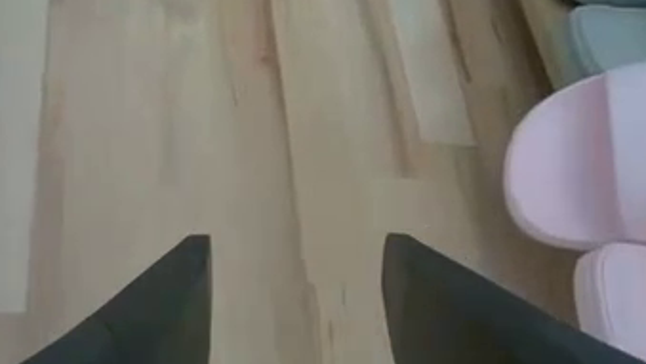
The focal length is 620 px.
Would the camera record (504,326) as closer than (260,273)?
Yes

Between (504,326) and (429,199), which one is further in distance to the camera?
(429,199)

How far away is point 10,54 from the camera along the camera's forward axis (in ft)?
1.020

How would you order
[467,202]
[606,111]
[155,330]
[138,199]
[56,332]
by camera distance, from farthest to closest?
[467,202] → [606,111] → [138,199] → [56,332] → [155,330]

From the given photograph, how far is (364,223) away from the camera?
36.3cm

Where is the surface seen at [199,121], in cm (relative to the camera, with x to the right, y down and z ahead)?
(-7.1, -3.5, 34.3)

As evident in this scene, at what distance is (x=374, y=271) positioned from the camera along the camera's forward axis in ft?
1.158

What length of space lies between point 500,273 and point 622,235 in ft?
0.251

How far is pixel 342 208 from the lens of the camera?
360 mm

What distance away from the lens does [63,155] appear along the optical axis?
0.992 feet

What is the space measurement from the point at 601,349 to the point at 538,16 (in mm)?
409

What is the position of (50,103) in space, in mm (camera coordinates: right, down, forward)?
(-144, -41, 310)

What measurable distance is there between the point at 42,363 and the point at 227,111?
11.85 inches

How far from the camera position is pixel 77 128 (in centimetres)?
31.1

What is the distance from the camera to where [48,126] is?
305 mm

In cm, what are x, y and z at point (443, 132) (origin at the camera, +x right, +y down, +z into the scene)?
(7.7, -3.3, 41.8)

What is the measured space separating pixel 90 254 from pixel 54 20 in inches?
5.46

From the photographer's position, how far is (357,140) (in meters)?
0.386

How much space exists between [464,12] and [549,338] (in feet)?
1.437

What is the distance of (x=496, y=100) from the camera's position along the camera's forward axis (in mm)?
452

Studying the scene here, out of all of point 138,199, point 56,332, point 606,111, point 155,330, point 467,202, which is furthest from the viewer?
point 467,202

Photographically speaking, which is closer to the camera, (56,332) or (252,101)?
(56,332)

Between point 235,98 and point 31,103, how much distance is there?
0.115m
